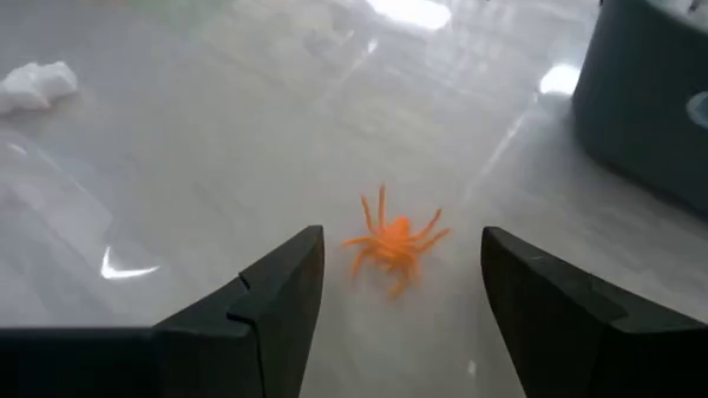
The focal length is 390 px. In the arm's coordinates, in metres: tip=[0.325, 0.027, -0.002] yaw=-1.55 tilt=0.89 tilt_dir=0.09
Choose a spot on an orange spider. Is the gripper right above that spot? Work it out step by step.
Orange spider: at (389, 240)
Spot straight below the gripper: (412, 267)
Error right in the picture ≈ -0.007 m
Error up in the picture ≈ 0.009 m
Picture right, in the arm's axes = (cos(yaw), sin(yaw)) = (cos(-1.55), sin(-1.55)) = (0.021, -1.000)
Picture up, in the arm's axes = (-sin(yaw), cos(yaw)) = (1.000, 0.021)
Move = error right × picture right + error up × picture up = -0.007 × (0.021, -1.000) + 0.009 × (1.000, 0.021) = (0.009, 0.007) m
Goal = tip + move = (0.325, 0.027) + (0.009, 0.007) = (0.334, 0.034) m
Length of the move = √(0.009² + 0.007²) = 0.011 m
Lined up (within 0.02 m)? 0.011 < 0.02, so yes
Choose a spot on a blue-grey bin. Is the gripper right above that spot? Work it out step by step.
Blue-grey bin: at (679, 91)
Spot straight below the gripper: (412, 267)
Error right in the picture ≈ 0.067 m
Error up in the picture ≈ 0.028 m
Picture right, in the arm's axes = (cos(yaw), sin(yaw)) = (cos(-1.55), sin(-1.55)) = (0.021, -1.000)
Picture up, in the arm's axes = (-sin(yaw), cos(yaw)) = (1.000, 0.021)
Move = error right × picture right + error up × picture up = 0.067 × (0.021, -1.000) + 0.028 × (1.000, 0.021) = (0.029, -0.066) m
Goal = tip + move = (0.325, 0.027) + (0.029, -0.066) = (0.354, -0.039) m
Length of the move = √(0.029² + (-0.066)²) = 0.072 m
Lined up (within 0.02 m)? 0.072 ≥ 0.02, so no
